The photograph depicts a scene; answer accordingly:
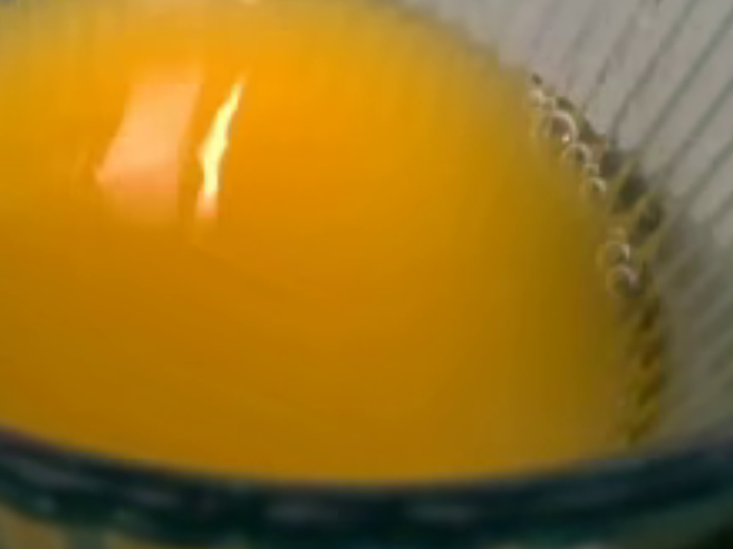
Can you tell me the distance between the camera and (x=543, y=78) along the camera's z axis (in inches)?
4.44

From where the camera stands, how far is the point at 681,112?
0.100 metres

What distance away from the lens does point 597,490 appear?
0.049m

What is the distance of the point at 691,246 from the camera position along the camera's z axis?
0.098 metres
